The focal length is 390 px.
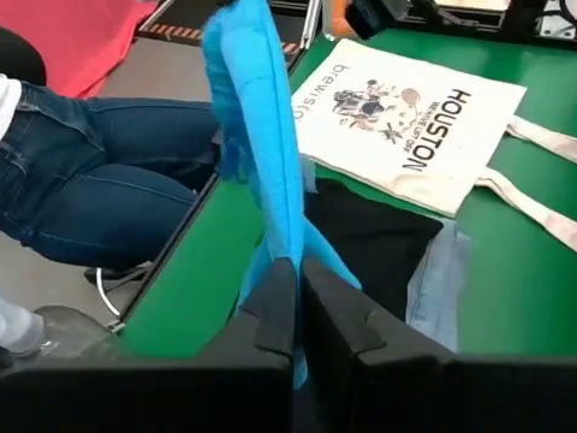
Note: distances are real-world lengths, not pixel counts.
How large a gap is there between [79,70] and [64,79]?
10.7 cm

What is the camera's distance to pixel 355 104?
0.70 m

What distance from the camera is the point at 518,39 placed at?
74.9 centimetres

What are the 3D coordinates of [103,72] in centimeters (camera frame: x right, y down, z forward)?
(-96.3, -75.0, 194.9)

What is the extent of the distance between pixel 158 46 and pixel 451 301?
216.0 centimetres

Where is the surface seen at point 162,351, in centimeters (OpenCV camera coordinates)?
(-16.1, 17.3, 48.6)

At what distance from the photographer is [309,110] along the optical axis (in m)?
0.70

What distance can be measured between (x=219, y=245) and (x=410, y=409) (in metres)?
0.53

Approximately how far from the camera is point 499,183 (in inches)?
22.64

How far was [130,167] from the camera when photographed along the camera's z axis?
0.67 metres

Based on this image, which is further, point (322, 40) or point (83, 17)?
point (83, 17)

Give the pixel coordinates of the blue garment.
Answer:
(281, 245)

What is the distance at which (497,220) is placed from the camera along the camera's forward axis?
553mm

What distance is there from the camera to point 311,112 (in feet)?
2.28

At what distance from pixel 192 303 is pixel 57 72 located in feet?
5.50

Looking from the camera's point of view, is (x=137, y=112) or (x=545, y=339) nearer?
(x=545, y=339)

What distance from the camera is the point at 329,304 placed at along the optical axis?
0.253ft

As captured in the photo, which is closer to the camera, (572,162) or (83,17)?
(572,162)
